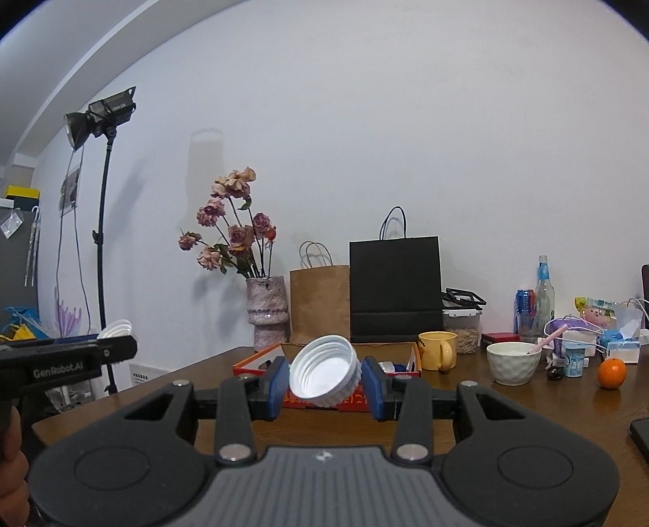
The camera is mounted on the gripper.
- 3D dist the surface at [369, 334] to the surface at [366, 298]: 10.2 cm
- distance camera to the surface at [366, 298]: 83.5 cm
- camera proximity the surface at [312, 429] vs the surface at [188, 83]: the surface at [312, 429]
